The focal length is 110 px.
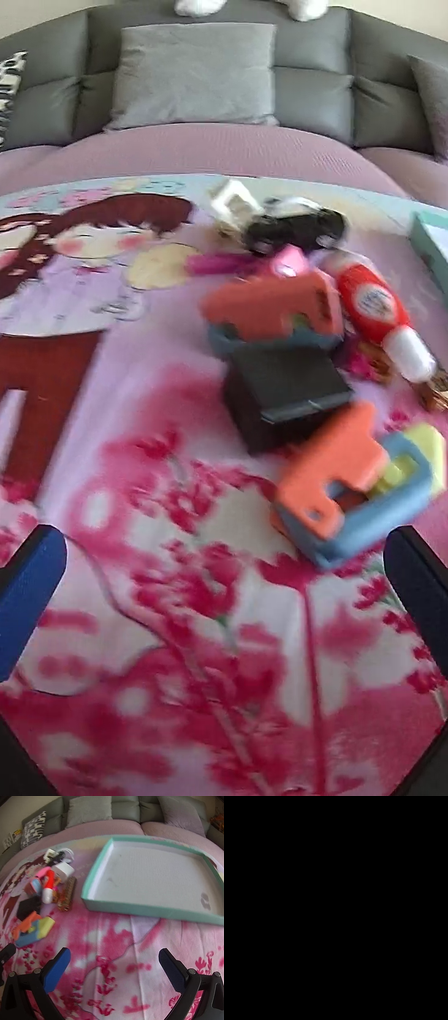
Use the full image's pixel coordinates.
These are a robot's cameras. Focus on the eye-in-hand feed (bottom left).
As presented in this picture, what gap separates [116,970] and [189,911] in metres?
0.120

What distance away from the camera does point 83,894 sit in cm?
15.0

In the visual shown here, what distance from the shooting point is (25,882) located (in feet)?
0.856

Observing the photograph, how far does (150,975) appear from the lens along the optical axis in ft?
0.334

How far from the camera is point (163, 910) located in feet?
0.415

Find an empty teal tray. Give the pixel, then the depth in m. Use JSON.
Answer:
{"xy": [162, 910], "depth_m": 0.127}

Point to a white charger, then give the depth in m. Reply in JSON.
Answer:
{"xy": [64, 871], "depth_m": 0.208}

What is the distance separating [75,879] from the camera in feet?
0.704

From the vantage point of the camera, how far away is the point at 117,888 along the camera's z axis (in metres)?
0.183

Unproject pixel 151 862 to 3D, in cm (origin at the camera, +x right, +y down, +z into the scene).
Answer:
(9.1, -10.5, 21.7)

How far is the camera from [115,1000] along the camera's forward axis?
0.088m

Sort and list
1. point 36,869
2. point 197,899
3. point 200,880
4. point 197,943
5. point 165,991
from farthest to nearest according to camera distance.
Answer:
point 36,869
point 200,880
point 197,899
point 197,943
point 165,991

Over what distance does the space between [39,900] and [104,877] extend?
0.143 m

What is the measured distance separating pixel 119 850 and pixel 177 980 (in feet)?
0.980

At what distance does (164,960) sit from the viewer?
84 millimetres

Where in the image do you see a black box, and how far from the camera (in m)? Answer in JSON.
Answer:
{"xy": [28, 905], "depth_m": 0.164}

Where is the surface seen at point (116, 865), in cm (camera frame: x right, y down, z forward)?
(0.9, -9.3, 22.2)

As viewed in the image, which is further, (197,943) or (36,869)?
(36,869)

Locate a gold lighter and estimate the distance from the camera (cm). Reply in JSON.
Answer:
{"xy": [67, 892], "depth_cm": 18.3}

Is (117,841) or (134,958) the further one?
(117,841)
